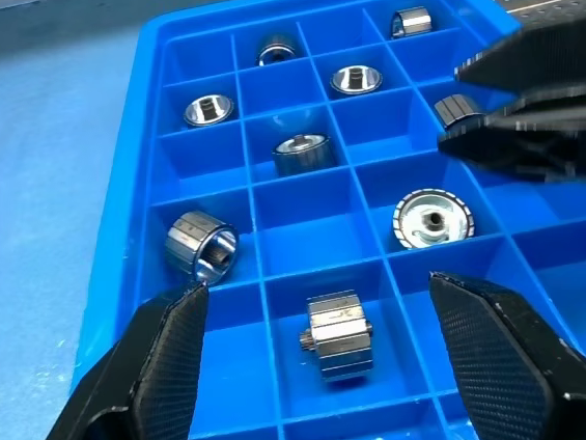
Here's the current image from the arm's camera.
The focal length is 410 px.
I'm trying to figure out how much farther back the point at <186, 209> is than the point at <400, 312>. Any idea? Round it.
Answer: Relative to the camera, the point at <186, 209> is deeper than the point at <400, 312> by 2 in.
